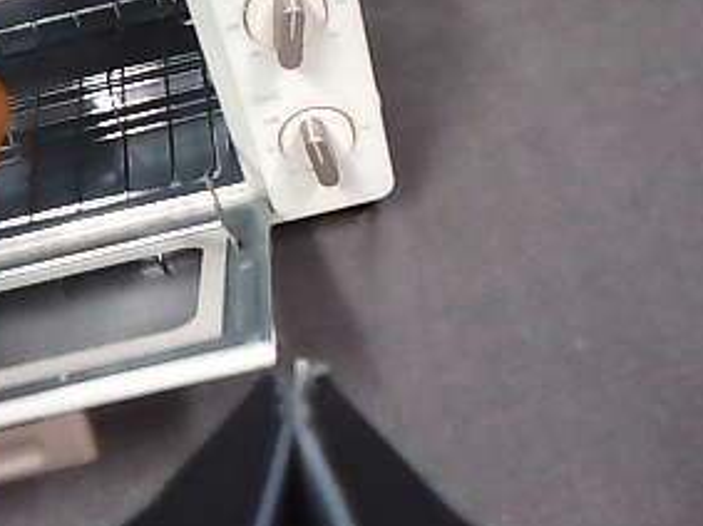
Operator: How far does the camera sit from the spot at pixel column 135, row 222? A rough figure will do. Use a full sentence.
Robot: Looking through the camera, the spot at pixel column 135, row 222 is about 0.57 m away.
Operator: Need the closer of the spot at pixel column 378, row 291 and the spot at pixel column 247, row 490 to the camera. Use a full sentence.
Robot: In the depth comparison of the spot at pixel column 378, row 291 and the spot at pixel column 247, row 490, the closer one is the spot at pixel column 247, row 490.
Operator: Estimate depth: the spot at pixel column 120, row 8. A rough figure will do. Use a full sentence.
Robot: The distance from the camera to the spot at pixel column 120, row 8 is 0.66 m.
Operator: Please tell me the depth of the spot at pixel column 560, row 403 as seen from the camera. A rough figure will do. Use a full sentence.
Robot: The camera sees the spot at pixel column 560, row 403 at a depth of 0.51 m.
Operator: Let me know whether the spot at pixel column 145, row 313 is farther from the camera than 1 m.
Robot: nope
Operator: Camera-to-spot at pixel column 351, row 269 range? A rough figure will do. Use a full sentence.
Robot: The camera is separated from the spot at pixel column 351, row 269 by 0.58 m.
